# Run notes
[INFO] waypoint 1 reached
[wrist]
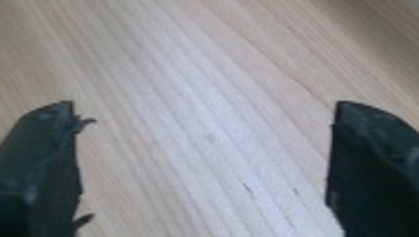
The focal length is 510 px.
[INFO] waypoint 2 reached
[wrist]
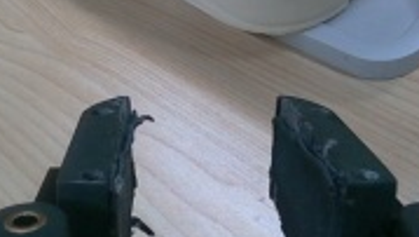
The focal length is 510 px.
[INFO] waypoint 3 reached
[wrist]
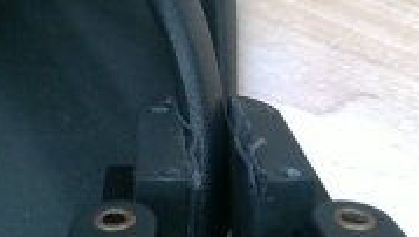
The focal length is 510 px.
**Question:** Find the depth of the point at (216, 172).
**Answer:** 3.7 inches.

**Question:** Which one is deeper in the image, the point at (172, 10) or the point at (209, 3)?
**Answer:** The point at (209, 3).

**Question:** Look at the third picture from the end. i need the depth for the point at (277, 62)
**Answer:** 8.5 inches.

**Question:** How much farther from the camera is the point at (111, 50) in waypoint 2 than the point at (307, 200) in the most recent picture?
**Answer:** 7.2 inches.

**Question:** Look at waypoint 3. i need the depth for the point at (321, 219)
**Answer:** 2.8 inches.

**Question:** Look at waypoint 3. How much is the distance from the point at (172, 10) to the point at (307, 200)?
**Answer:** 1.6 inches.

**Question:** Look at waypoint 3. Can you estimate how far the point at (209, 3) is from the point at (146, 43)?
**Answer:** 0.9 inches.

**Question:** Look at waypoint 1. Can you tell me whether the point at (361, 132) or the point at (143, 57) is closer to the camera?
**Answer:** The point at (361, 132).

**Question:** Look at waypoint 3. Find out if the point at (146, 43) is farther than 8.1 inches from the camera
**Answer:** No.

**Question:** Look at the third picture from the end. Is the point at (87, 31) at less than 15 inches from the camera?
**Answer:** Yes.

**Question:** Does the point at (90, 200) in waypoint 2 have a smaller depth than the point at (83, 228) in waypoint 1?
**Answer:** Yes.

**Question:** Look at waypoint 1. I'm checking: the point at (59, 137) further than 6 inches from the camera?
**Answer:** No.

